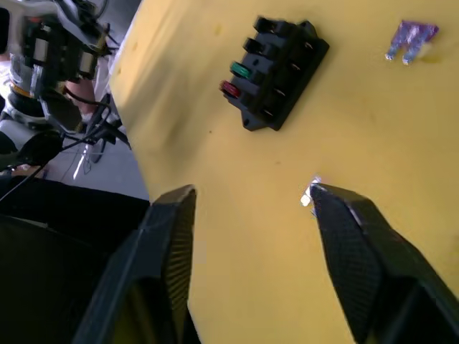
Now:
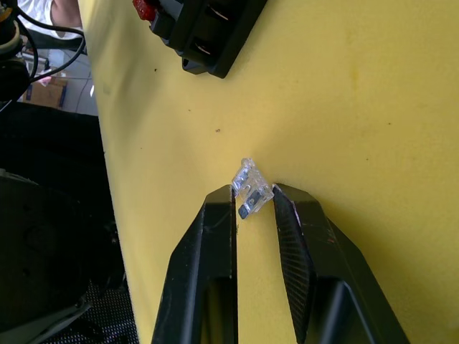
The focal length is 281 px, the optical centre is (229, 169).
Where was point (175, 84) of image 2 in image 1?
[231, 140]
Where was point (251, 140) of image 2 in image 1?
[307, 165]
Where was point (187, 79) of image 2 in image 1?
[243, 135]
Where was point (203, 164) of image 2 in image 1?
[265, 190]
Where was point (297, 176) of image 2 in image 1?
[347, 179]
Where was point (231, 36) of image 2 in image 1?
[286, 103]
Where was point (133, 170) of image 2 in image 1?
hidden
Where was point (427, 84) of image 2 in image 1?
[415, 117]
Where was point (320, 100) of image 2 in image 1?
[354, 134]
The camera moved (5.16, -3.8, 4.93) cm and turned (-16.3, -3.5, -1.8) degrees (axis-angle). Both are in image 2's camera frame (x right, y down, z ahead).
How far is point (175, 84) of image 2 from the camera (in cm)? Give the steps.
Match in image 1: (231, 140)
Lens distortion: small
Without the rotation = (231, 140) rotated by (16.3, 3.5, 1.8) degrees = (251, 55)
Disparity in x = 251 − 175 = 76 px
Pixels from centre = 251 − 229 = 22 px
Depth = (focal length × move right − pixels from centre × move ahead) ÷ disparity = (281 × 5.16 − 22 × 4.93) ÷ 76 = (1449.96 − 108.46) ÷ 76 = 1341.5 ÷ 76 = 17.7 cm
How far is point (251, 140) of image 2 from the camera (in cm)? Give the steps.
Match in image 1: (307, 165)
Lens distortion: small
Without the rotation = (307, 165) rotated by (16.3, 3.5, 1.8) degrees = (331, 85)
Disparity in x = 331 − 251 = 80 px
Pixels from centre = 331 − 229 = 102 px
Depth = (focal length × move right − pixels from centre × move ahead) ÷ disparity = (281 × 5.16 − 102 × 4.93) ÷ 80 = (1449.96 − 502.86) ÷ 80 = 947.1 ÷ 80 = 11.8 cm
